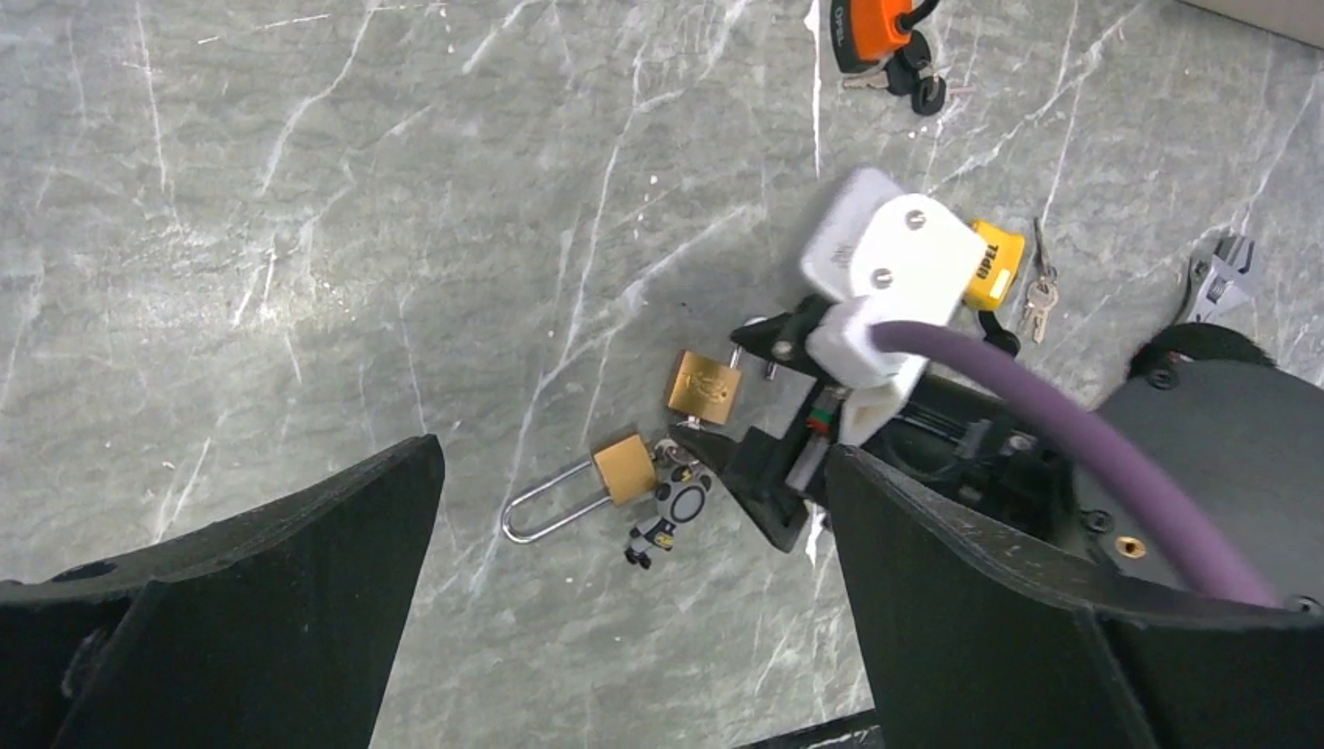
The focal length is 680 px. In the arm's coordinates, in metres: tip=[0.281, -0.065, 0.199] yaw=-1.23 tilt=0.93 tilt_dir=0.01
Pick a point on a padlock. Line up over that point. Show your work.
Padlock: pixel (622, 461)
Spot straight below the gripper: (492, 406)
Offset right in the picture ≈ 0.062 m
Offset up in the picture ≈ -0.027 m
Picture right, in the arm's axes = (cos(yaw), sin(yaw)) = (cos(-1.23), sin(-1.23)) = (0.334, -0.942)
Picture up, in the arm's axes = (-sin(yaw), cos(yaw)) = (0.942, 0.334)
Move = offset right · picture right + offset up · picture up = 0.062 · (0.334, -0.942) + (-0.027) · (0.942, 0.334) = (-0.005, -0.067) m
Target = tip + move = (0.281, -0.065) + (-0.005, -0.067) = (0.276, -0.132) m
Length of the move = √((-0.005)² + (-0.067)²) = 0.067 m
Lined up before moving (within 0.02 m)? 0.067 ≥ 0.02, so no
